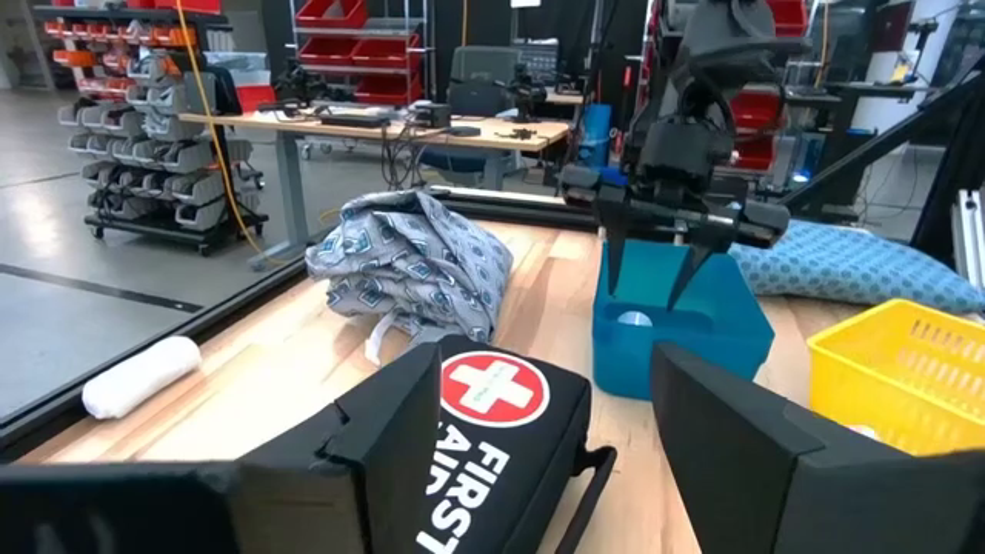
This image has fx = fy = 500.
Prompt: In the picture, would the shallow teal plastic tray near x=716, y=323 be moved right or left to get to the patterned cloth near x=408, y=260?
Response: left

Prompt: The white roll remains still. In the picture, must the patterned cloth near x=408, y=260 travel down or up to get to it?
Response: down

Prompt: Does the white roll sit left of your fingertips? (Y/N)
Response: Y

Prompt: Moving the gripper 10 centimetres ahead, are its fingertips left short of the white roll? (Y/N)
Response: Y

